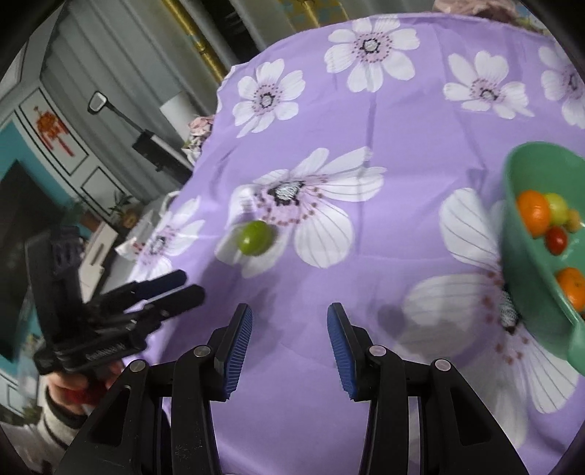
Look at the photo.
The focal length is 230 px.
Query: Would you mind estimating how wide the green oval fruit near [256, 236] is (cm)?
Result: 4 cm
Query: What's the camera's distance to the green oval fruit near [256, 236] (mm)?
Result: 245 mm
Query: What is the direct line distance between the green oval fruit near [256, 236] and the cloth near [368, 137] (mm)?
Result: 228 mm
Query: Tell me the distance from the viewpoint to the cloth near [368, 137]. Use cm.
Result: 30 cm
